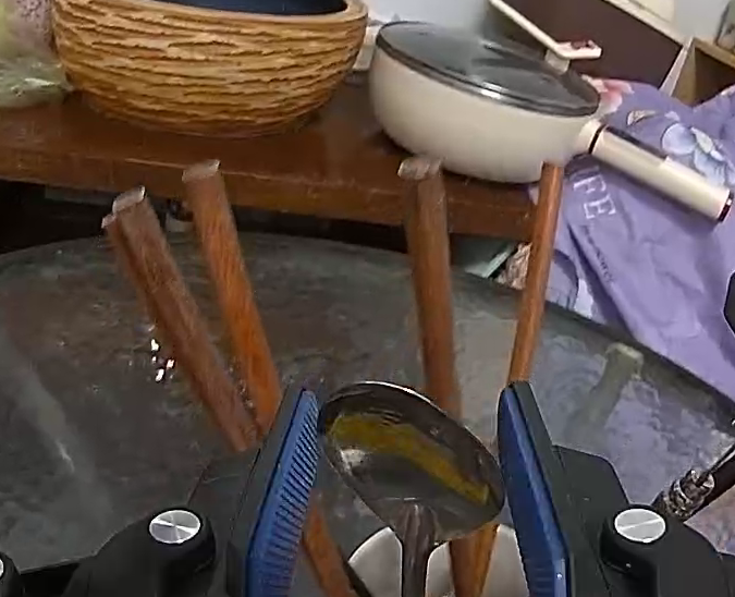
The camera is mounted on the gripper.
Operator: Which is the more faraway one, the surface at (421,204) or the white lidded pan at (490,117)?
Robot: white lidded pan at (490,117)
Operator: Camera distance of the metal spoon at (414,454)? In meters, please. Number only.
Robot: 0.140
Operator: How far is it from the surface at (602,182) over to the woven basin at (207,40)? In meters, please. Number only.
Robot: 0.482
